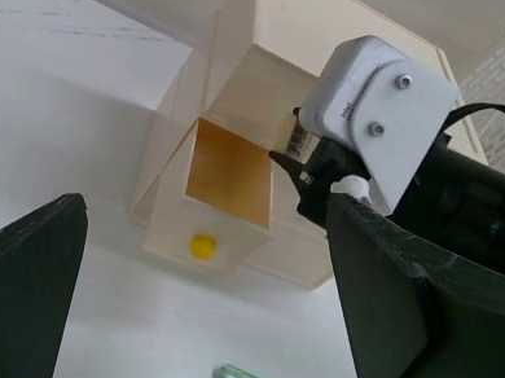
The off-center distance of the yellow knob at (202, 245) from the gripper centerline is 8 millimetres to the left.
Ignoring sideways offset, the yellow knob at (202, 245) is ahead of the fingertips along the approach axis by 97 millimetres.
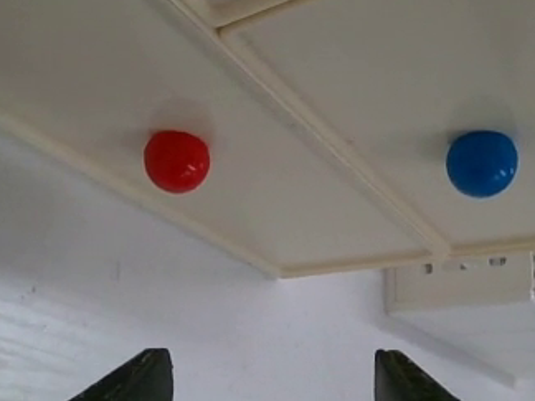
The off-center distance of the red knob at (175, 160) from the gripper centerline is 27 millimetres to the left.
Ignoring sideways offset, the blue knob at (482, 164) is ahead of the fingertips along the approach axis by 53 millimetres.
